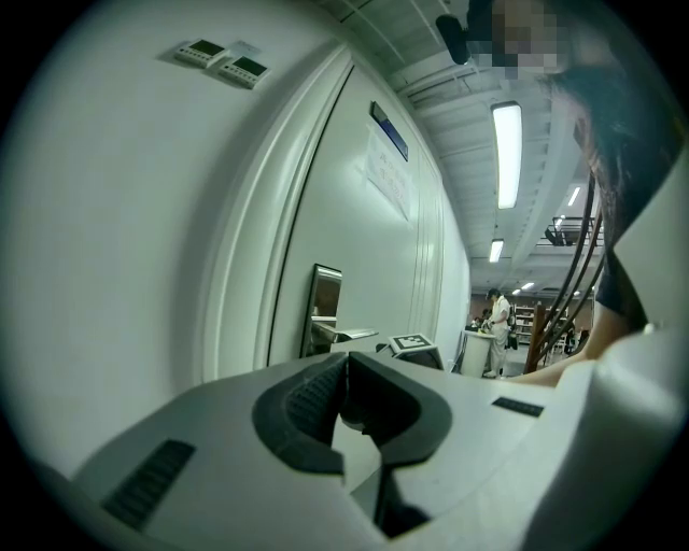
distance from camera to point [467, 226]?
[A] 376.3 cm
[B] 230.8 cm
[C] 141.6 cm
[B] 230.8 cm

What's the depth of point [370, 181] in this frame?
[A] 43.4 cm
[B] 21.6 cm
[A] 43.4 cm

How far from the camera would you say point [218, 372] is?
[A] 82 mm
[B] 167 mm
[B] 167 mm

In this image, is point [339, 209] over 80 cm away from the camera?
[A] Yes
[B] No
[B] No

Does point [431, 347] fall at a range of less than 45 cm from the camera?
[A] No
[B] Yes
[B] Yes

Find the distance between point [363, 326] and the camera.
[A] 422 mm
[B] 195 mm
[A] 422 mm

